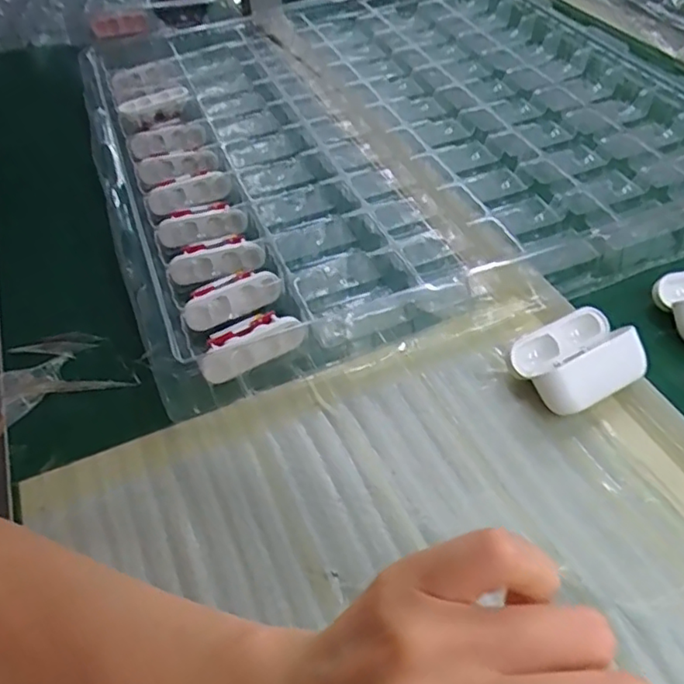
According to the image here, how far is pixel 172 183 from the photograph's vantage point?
18.27 inches

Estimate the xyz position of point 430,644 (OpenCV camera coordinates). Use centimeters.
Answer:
(2.0, 7.1, 14.2)

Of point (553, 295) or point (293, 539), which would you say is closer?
point (293, 539)

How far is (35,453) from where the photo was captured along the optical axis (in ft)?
1.090

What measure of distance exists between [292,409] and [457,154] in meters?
0.254

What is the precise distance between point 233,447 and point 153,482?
0.044 meters

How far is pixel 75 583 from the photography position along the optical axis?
0.232m

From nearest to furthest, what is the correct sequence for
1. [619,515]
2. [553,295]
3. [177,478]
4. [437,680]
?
1. [437,680]
2. [619,515]
3. [177,478]
4. [553,295]

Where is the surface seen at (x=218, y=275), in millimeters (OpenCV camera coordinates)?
(-81, -44, 400)

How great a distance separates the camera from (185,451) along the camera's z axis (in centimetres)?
32.6

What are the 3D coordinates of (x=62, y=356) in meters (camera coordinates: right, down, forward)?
(-0.171, 0.009, 0.373)

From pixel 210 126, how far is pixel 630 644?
47.2 cm

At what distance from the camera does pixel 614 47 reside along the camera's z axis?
21.56 inches

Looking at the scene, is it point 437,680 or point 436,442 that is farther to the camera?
point 436,442

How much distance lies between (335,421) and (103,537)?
0.129 meters

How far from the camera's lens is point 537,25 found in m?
0.618

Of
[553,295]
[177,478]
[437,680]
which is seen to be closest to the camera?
[437,680]

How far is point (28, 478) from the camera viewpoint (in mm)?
319

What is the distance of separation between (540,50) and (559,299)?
34.4 centimetres

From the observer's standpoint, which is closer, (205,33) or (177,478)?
(177,478)

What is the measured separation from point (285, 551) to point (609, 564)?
14.6 centimetres

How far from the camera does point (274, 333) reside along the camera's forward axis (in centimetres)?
34.2

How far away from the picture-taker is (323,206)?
459 mm
